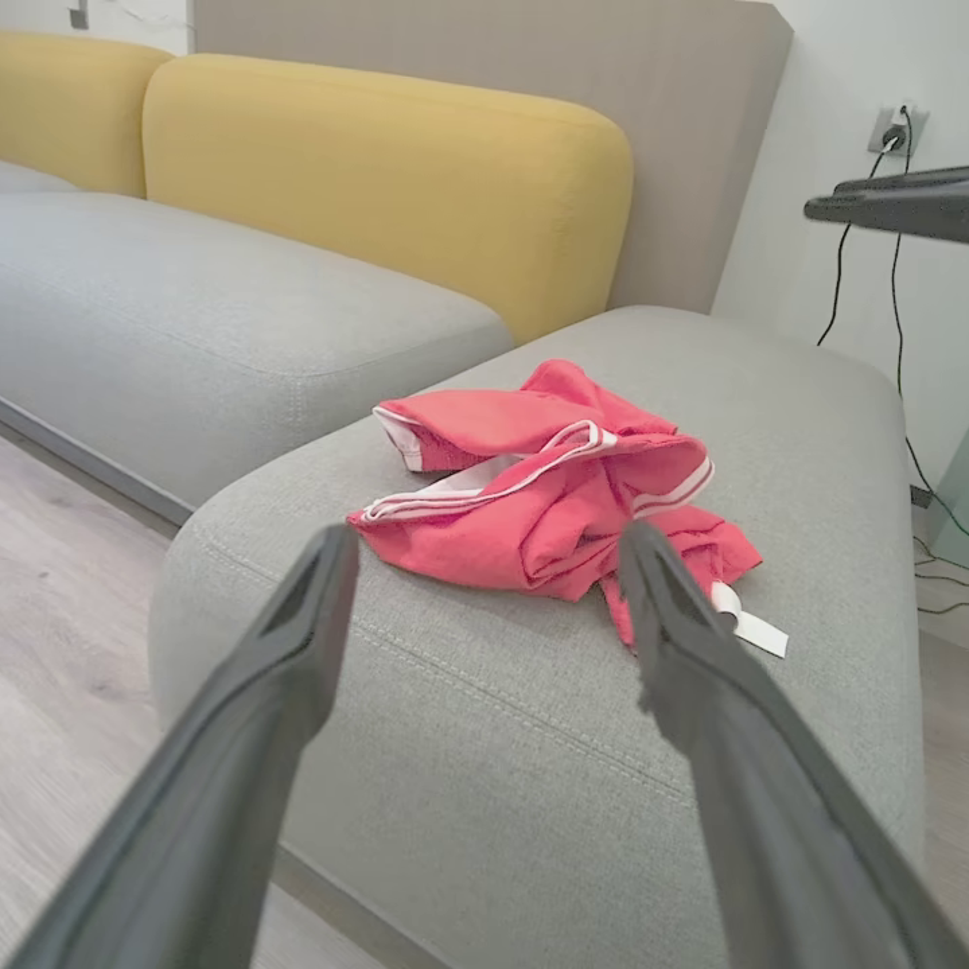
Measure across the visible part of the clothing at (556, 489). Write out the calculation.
True size ≈ 28.9 cm
Edge pixels: (387, 432), (761, 558)
Size in pixels = √((761 − 387)² + (558 − 432)²) = 395 px
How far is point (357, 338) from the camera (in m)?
0.85
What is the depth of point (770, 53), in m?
1.16
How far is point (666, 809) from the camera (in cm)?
35.4
